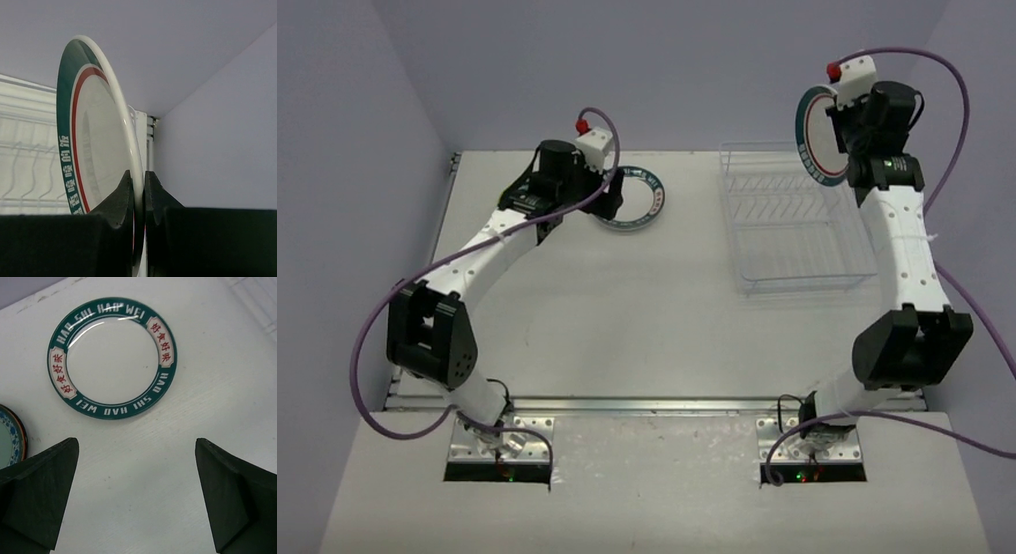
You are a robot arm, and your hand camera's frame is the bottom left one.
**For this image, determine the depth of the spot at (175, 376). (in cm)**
Maybe 37.4 cm.

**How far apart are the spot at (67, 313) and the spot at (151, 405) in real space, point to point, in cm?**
Roughly 22.7 cm.

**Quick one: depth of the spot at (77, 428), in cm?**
It's 36.1 cm away.

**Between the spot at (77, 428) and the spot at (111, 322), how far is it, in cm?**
I'd say 18.4 cm.

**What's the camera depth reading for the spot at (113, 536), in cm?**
That's 33.1 cm.

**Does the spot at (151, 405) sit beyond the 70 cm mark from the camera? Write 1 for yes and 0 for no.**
0

